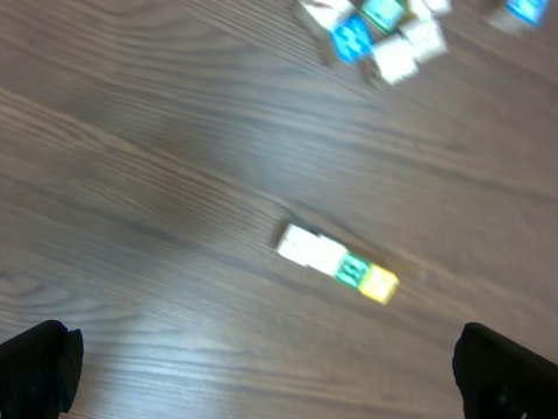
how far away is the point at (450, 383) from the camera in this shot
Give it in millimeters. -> Roughly 451 millimeters from the viewpoint.
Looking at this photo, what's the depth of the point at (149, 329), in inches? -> 15 inches.
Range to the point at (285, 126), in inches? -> About 14 inches from the camera.
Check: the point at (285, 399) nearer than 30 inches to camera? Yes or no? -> Yes.
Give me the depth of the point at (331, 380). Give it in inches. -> About 17 inches.
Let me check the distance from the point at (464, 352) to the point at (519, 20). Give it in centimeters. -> Close to 38 centimeters.
